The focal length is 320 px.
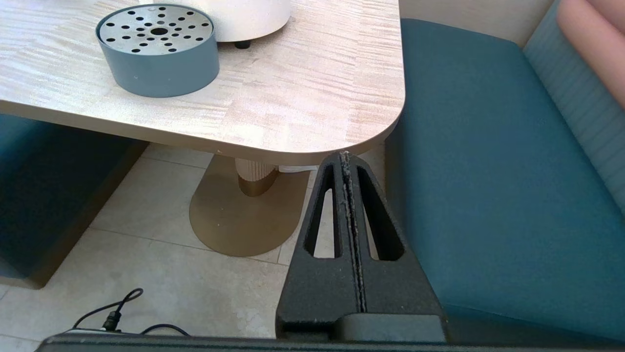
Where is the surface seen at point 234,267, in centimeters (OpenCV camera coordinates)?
(-24.2, 27.7, 96.9)

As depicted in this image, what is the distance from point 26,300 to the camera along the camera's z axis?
856 millimetres

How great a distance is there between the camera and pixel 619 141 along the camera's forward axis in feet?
2.675

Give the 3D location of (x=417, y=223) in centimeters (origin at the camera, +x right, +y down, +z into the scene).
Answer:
(22.8, 9.7, 67.6)

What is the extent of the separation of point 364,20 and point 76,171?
0.867 m

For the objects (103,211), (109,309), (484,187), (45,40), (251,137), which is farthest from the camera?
(103,211)

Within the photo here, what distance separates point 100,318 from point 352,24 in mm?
961

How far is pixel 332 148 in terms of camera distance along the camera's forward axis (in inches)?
12.39

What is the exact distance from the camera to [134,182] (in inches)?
44.41

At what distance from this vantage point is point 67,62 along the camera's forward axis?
37.5 cm

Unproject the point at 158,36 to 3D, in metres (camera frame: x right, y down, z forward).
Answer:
(-0.166, -0.153, 0.335)

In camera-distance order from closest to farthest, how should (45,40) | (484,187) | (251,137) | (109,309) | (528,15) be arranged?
(251,137) → (45,40) → (484,187) → (109,309) → (528,15)

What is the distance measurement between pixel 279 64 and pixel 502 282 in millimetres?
568

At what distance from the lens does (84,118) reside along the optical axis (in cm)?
31.3

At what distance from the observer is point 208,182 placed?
1.164m

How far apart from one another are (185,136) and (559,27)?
1306 millimetres

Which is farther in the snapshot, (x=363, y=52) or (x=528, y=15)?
(x=528, y=15)

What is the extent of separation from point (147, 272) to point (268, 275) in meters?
0.362

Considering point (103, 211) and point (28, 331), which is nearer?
point (28, 331)

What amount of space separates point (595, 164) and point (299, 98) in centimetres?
96.9

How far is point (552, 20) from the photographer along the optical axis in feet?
3.619

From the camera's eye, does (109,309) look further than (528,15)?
No

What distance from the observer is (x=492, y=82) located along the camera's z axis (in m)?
1.040
